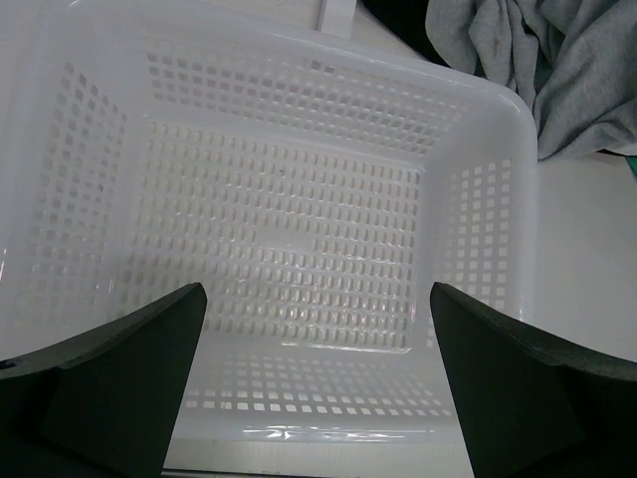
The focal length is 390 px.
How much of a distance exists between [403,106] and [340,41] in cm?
7.4

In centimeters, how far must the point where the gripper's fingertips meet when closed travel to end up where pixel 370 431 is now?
14.8

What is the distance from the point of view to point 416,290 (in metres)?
0.374

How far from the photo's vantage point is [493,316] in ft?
0.350

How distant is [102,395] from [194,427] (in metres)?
0.164

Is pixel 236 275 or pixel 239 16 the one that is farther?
pixel 236 275

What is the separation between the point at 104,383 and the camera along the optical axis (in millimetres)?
82

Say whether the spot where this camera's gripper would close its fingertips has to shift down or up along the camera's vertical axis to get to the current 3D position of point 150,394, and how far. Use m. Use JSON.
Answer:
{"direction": "down", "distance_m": 0.023}

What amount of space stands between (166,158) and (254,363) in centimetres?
18.6

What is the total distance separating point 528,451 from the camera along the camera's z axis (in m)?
0.081

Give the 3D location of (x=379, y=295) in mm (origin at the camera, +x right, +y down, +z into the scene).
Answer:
(55, 47, 366)

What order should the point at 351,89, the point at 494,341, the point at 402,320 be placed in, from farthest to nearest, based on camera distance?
the point at 402,320 > the point at 351,89 > the point at 494,341

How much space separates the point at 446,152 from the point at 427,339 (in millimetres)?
172

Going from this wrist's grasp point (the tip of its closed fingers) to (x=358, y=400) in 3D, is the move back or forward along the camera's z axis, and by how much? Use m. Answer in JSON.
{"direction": "forward", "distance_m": 0.128}

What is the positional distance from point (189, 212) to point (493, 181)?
25.6 centimetres

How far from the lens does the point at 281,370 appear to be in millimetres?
303

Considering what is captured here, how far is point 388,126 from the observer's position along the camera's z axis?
1.112 ft

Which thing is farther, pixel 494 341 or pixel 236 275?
pixel 236 275

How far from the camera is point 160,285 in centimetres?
32.2

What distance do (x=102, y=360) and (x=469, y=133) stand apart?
32.8cm

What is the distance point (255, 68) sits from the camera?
0.282m

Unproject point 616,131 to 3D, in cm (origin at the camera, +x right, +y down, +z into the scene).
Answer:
(28.6, -10.9, 37.3)

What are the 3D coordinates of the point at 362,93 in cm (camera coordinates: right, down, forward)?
(3.2, -11.8, 30.2)

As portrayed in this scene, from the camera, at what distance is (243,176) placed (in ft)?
1.134

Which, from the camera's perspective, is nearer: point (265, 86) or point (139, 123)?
point (265, 86)

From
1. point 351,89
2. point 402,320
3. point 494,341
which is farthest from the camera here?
point 402,320

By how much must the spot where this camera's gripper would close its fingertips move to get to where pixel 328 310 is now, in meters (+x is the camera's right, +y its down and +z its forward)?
(0.009, 0.041, 0.204)
